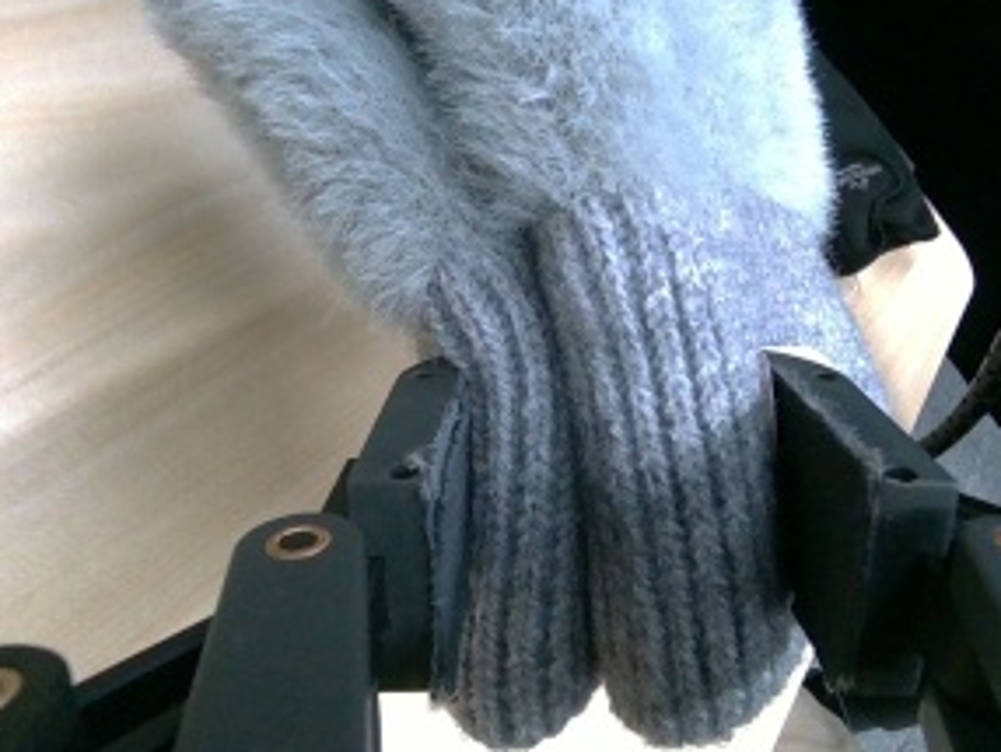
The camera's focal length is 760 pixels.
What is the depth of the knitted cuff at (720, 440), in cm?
9.0
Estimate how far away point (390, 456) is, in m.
0.08
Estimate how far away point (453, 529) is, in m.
0.08
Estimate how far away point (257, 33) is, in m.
0.10
